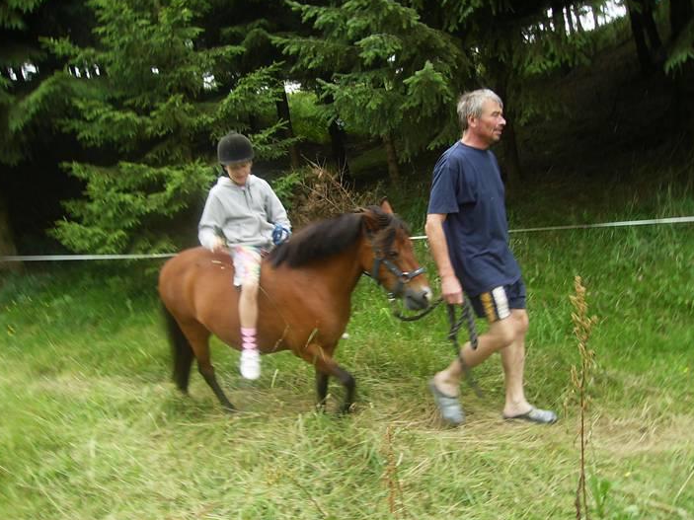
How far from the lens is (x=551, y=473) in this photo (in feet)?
10.7

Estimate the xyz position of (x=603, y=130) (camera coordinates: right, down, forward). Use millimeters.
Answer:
(4647, -2341, 10258)

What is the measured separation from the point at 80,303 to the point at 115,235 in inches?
52.3

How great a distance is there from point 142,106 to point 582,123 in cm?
799

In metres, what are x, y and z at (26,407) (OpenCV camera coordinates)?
(-2.65, 1.21, 4.72)

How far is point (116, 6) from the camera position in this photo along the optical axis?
22.0 feet

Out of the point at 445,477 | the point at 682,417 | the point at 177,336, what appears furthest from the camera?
the point at 177,336

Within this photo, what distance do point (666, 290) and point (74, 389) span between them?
584 centimetres

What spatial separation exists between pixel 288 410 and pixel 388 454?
1.83m

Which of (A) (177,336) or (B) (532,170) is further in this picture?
(B) (532,170)

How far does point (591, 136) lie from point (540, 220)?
340 centimetres

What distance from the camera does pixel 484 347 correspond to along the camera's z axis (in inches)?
151

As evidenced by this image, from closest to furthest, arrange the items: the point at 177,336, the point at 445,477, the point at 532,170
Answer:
the point at 445,477
the point at 177,336
the point at 532,170

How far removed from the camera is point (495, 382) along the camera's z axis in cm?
465

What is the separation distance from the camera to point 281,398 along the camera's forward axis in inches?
190

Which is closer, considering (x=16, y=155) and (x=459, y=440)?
(x=459, y=440)

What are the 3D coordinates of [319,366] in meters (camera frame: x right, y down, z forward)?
(-0.20, 0.77, 4.09)

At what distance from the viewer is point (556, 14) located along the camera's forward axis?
667 centimetres

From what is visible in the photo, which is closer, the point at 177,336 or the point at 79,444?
the point at 79,444

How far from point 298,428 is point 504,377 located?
1.58m

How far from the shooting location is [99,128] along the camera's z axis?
7.19 meters

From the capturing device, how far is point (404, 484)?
128 inches

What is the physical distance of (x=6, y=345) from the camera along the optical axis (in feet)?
21.8
